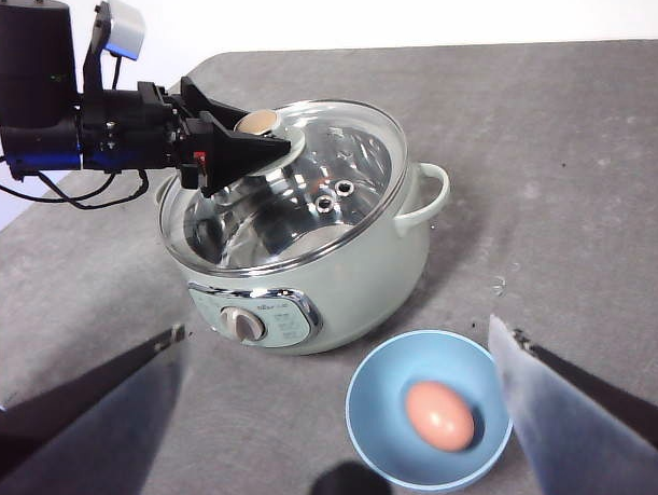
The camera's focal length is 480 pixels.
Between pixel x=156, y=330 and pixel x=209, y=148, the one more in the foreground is pixel x=209, y=148.
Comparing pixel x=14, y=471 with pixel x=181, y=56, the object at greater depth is pixel x=181, y=56.
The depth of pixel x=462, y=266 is 49 cm.
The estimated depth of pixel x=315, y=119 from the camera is 50 cm.
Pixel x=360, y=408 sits 37 cm from the camera.
